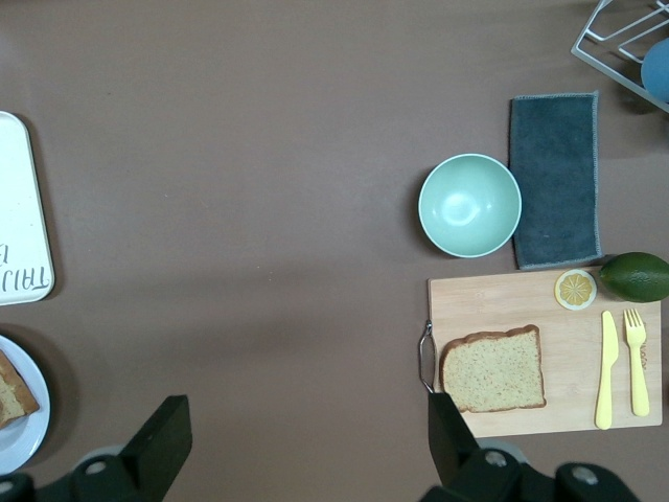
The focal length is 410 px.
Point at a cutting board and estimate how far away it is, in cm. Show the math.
Pixel: (467, 305)
Opposite edges: (542, 271), (553, 431)
Span in the image = √((553 - 542)² + (431 - 271)²) = 160 px
True span ≈ 23.4 cm
Depth = focal length × true span / span in the image = 410 × 23.4 / 160 = 60.0 cm
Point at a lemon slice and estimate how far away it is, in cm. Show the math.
Pixel: (575, 287)
Opposite edges: (554, 289), (596, 289)
Span in the image = 596 - 554 = 42 px
True span ≈ 6.0 cm
Depth = focal length × true span / span in the image = 410 × 6.0 / 42 = 58.6 cm
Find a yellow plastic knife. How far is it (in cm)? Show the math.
Pixel: (609, 335)
Opposite edges: (603, 429), (611, 316)
Span in the image = √((611 - 603)² + (429 - 316)²) = 113 px
True span ≈ 16.5 cm
Depth = focal length × true span / span in the image = 410 × 16.5 / 113 = 59.9 cm
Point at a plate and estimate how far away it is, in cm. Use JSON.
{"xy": [22, 436], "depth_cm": 55.7}
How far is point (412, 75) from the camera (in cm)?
55.7
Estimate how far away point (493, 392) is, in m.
0.563
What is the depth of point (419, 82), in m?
0.557
